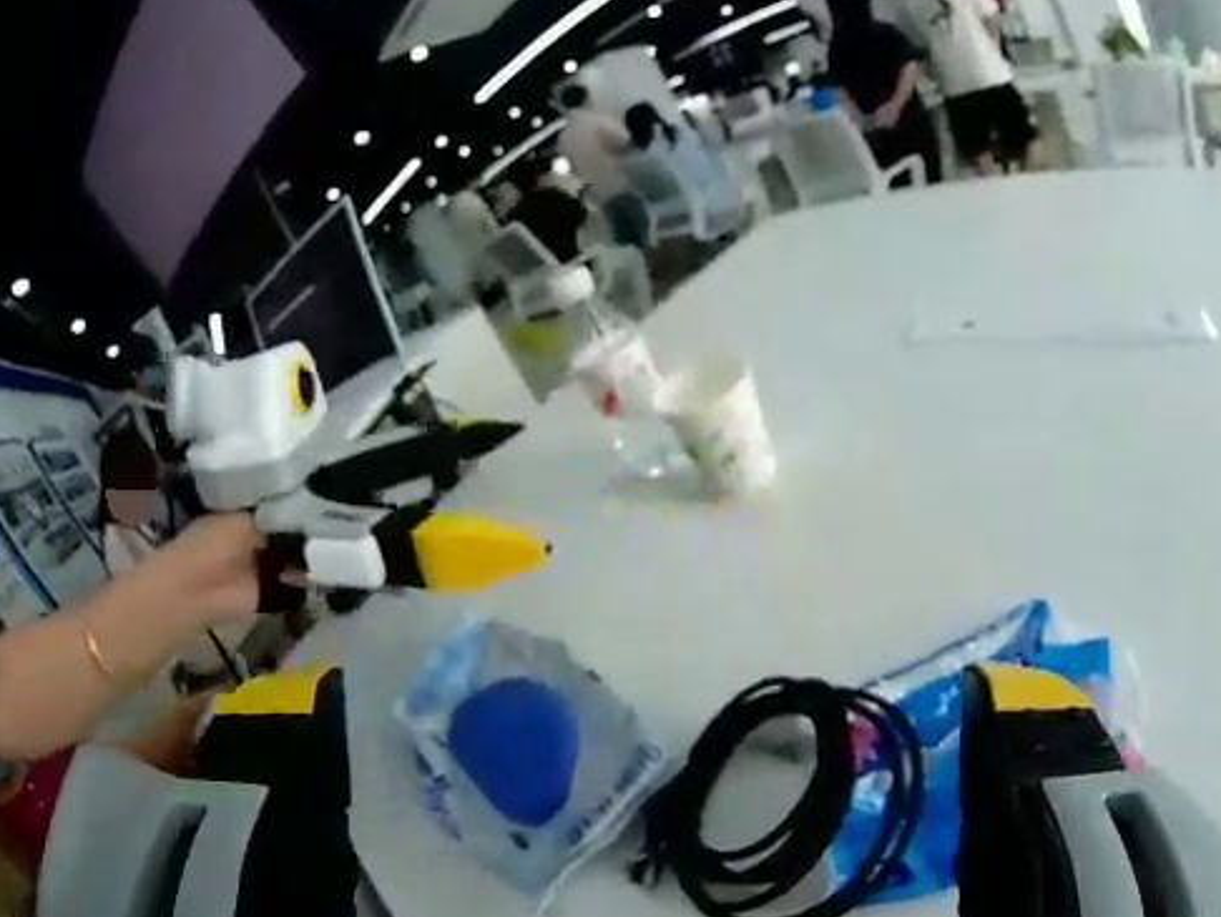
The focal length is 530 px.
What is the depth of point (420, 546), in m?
0.176
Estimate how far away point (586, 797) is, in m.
0.203
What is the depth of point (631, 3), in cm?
387.3
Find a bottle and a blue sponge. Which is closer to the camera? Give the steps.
Bottle: at (614, 363), depth ≈ 38.1 cm
Blue sponge: at (513, 729), depth ≈ 25.7 cm
Depths: 25.7 < 38.1
Answer: blue sponge
